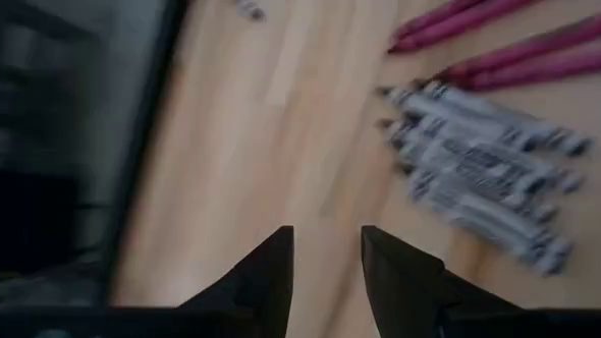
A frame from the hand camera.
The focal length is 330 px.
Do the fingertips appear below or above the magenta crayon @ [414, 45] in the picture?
below

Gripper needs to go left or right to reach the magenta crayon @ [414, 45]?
right

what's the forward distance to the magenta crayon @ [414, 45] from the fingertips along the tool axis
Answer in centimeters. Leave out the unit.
11.9

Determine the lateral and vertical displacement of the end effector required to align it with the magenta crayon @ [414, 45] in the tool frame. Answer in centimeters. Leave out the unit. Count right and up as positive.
5.6, 6.8

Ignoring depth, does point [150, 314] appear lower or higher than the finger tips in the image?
lower

